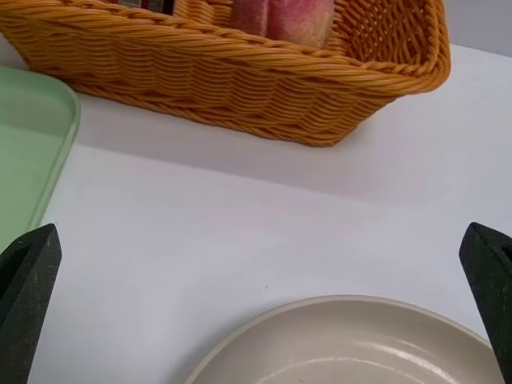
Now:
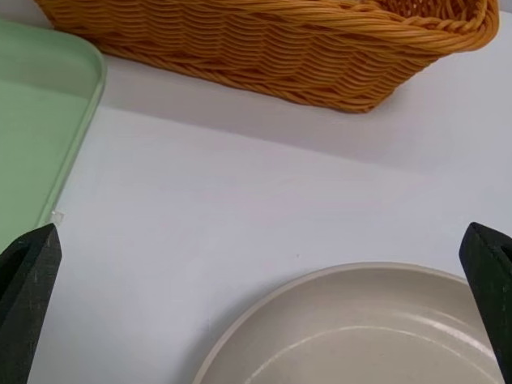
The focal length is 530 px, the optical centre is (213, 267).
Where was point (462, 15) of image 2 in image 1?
[417, 58]
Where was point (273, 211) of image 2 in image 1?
[244, 243]
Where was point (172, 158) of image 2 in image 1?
[145, 194]
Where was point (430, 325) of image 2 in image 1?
[395, 352]
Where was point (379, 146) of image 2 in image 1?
[345, 178]
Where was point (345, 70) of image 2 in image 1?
[310, 109]
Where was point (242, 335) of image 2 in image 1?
[215, 368]
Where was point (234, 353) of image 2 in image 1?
out of view
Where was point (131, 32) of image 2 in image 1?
[104, 72]
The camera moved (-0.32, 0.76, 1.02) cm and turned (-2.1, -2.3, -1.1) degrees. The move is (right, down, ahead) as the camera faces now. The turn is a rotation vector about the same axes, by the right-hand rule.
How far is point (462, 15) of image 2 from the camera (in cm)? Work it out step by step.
Same point in image 1: (417, 58)
Lens distortion: small
With the camera's turn undone = (417, 58) rotated by (2.1, 2.3, 1.1) degrees = (450, 36)
Parallax in y = 36 - 15 = 21 px
Pixels from centre = 36 - 267 = -231 px
Depth = (focal length * move down - pixels from centre * move ahead) / parallax = (530 * 0.76 - (-231) * 1.02) / 21 = (402.8 - (-235.62)) / 21 = 638.42 / 21 = 30.4 cm
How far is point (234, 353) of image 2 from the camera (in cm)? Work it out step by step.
Same point in image 1: out of view, so can't triangulate
Depth ≈ 23.2 cm
